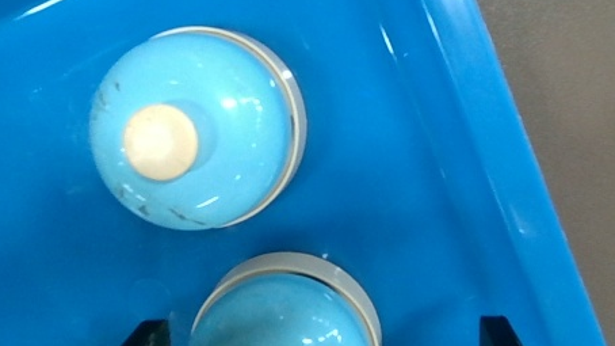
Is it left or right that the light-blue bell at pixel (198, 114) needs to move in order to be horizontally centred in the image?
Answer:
Right.
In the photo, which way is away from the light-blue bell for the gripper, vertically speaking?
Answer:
Down.
